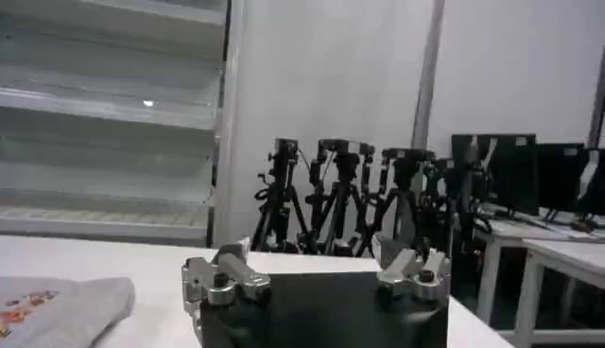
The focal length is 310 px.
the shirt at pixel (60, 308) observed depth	382 millimetres
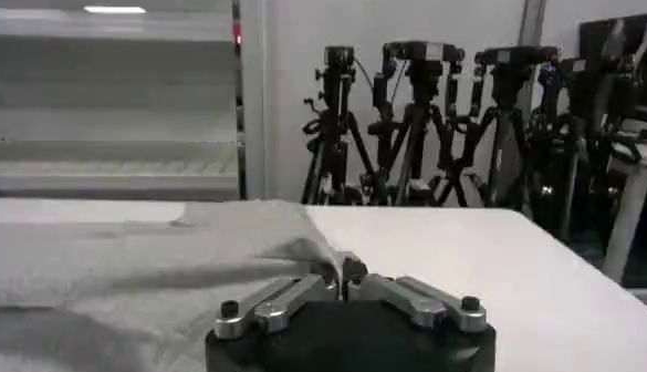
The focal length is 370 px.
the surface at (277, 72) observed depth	1418 millimetres
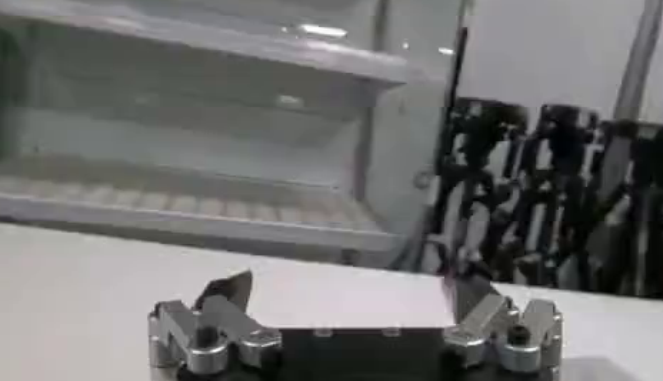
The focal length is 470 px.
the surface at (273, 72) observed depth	1273 millimetres
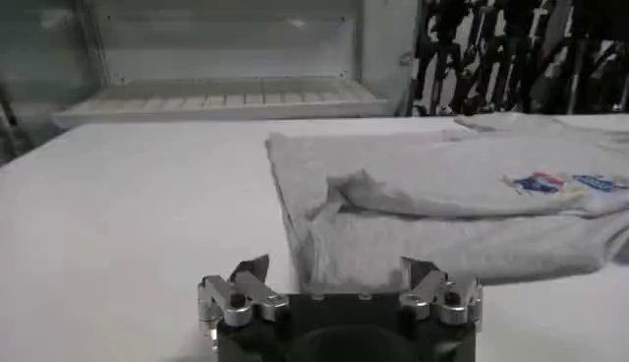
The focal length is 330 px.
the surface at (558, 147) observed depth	486 millimetres
